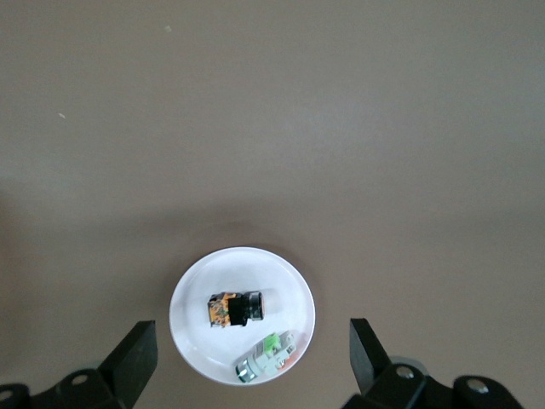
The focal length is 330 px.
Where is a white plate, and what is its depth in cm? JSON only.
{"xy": [237, 268], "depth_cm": 42.5}
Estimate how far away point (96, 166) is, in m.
0.406
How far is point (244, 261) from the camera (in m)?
0.423
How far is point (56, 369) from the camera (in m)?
0.431
